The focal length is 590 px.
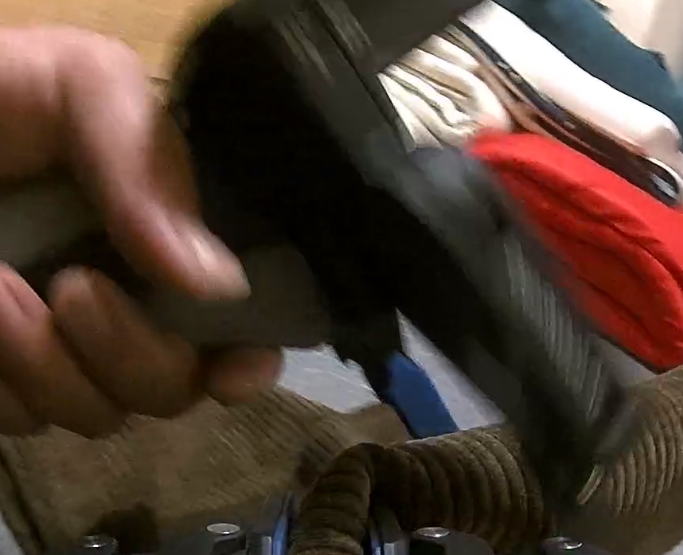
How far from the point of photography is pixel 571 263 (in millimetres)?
946

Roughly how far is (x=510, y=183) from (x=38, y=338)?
960mm

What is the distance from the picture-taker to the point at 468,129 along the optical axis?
3.605 ft

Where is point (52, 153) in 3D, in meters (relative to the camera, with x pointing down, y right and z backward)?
(-0.030, -0.065, -0.123)

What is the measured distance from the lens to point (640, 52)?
105.4cm

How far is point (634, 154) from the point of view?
0.964 m

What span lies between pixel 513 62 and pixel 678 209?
1.392ft

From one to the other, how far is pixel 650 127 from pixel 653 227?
20.0cm

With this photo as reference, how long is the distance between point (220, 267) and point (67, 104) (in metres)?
0.051

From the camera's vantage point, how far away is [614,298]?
0.898m

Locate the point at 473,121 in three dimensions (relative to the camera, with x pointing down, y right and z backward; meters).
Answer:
(-0.302, 0.249, -1.096)

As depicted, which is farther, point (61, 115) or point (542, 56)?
point (542, 56)

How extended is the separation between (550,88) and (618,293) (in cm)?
42.3

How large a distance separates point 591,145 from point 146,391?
1.047 metres

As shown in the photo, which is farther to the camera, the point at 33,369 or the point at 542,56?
the point at 542,56

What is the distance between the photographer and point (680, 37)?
1484mm

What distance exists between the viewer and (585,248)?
3.018ft

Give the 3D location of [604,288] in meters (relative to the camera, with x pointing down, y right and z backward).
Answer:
(0.008, 0.429, -0.909)

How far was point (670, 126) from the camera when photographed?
3.126 feet

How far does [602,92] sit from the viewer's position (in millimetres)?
1009
